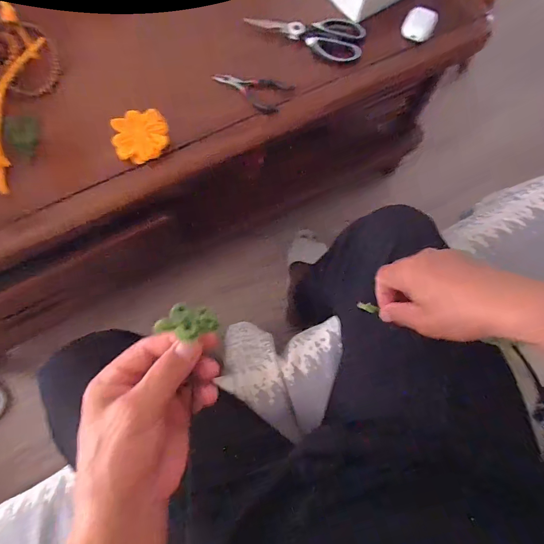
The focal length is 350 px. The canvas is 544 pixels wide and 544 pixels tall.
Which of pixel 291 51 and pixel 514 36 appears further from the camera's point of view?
pixel 514 36

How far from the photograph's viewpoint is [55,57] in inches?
22.48

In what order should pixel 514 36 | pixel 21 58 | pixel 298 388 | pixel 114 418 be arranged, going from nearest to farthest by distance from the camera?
pixel 114 418 < pixel 298 388 < pixel 21 58 < pixel 514 36

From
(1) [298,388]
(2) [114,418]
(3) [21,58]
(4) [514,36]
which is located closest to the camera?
(2) [114,418]

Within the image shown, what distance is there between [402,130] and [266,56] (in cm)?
42.2

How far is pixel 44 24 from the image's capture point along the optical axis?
585 millimetres

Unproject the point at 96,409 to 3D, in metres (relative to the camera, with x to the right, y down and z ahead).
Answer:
(-0.119, 0.093, 0.237)

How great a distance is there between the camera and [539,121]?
1430 millimetres

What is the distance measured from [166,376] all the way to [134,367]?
0.103ft

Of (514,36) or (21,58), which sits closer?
(21,58)

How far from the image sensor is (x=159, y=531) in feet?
0.813

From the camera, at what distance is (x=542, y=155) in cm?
147.2

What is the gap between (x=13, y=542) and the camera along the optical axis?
0.415m

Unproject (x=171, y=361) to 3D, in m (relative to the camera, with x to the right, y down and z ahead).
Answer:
(-0.073, 0.065, 0.255)

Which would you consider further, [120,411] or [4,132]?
[4,132]

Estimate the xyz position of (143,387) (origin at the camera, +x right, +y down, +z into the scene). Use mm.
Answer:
(-86, 78, 235)

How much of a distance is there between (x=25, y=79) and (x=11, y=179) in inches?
6.60

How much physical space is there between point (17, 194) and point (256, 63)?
0.440 meters

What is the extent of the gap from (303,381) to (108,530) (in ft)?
1.017

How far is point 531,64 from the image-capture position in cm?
138.9

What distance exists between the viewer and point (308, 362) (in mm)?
494

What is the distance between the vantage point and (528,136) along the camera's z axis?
4.946 feet

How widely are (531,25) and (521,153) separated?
1.598 ft
